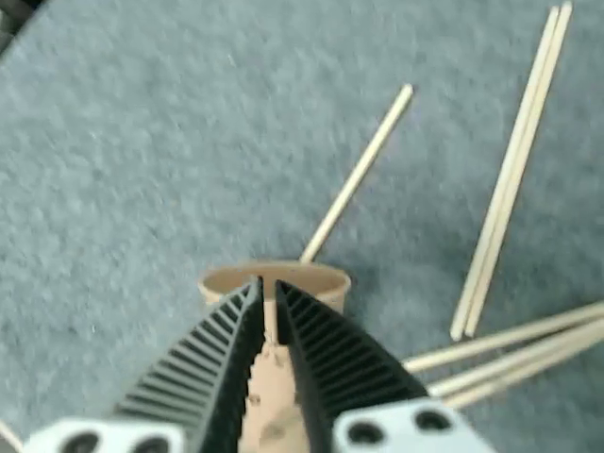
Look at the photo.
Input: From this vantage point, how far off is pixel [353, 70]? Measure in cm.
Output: Its depth is about 28 cm.
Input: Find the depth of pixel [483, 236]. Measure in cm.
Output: The depth is 26 cm.
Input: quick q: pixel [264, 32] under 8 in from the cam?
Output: no
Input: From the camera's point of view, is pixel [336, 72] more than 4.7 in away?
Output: yes
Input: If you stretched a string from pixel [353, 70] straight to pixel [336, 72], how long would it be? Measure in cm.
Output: It's about 1 cm.
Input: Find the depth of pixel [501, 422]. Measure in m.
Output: 0.25 m from the camera.
